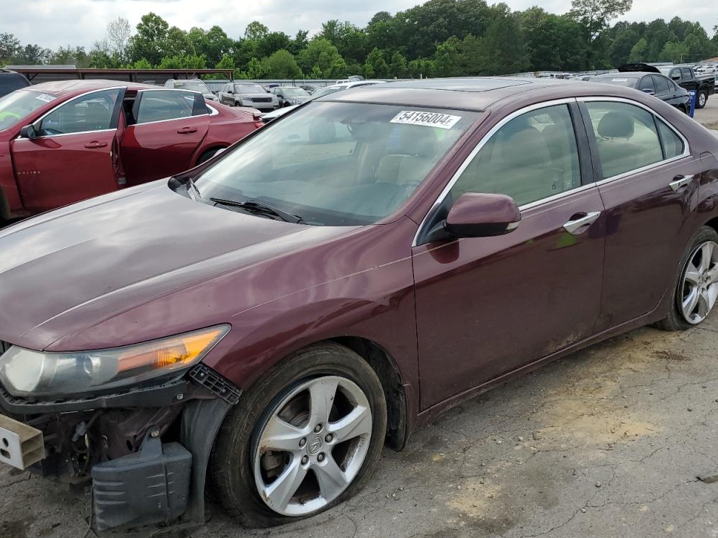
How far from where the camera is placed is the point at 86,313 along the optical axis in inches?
93.5

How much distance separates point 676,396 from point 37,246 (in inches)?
127

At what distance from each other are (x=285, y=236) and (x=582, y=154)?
1.71 metres

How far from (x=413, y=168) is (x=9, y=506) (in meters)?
2.19

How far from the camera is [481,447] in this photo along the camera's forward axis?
332 centimetres

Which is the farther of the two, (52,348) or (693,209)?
(693,209)

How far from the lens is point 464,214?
285 cm

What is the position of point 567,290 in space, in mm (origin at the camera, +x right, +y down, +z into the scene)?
(1019, 108, 3518)

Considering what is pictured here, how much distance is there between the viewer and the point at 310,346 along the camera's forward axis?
261 centimetres

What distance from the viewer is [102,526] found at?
2.31 m

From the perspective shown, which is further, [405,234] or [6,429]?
[405,234]

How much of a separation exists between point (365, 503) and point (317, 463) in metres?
0.32

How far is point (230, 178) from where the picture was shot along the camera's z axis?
145 inches

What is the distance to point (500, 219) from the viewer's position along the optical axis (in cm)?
285

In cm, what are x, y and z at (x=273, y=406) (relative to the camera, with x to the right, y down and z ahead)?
(-30, 49, 253)

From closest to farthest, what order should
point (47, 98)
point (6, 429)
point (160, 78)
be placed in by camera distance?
1. point (6, 429)
2. point (47, 98)
3. point (160, 78)

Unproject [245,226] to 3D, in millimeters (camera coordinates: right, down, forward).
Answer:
(-474, -179, 3014)

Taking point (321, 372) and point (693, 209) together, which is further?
point (693, 209)

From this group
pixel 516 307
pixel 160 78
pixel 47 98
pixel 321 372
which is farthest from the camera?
pixel 160 78

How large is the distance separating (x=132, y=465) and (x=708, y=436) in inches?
103

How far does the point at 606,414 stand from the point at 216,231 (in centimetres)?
215

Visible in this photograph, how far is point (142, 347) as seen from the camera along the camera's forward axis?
2292 millimetres

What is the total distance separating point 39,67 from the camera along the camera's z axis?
23293mm
